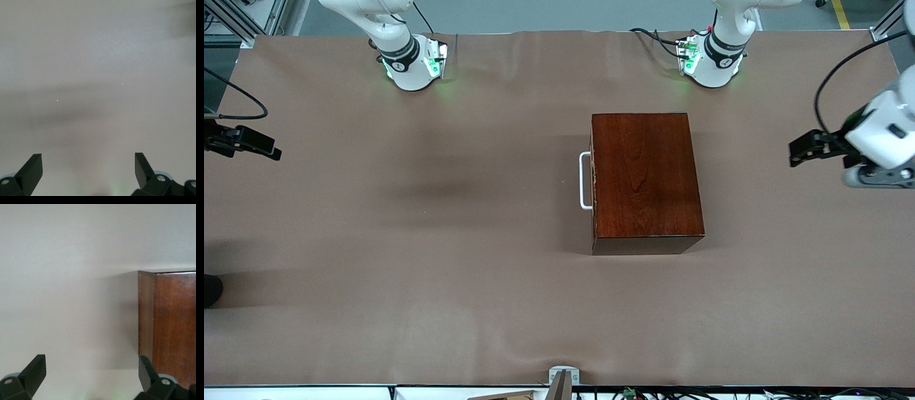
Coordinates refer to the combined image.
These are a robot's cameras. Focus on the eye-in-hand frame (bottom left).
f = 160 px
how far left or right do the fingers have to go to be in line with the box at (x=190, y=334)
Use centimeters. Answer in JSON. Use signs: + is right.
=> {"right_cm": 23.6}
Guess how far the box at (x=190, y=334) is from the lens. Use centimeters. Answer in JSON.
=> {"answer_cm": 40.1}
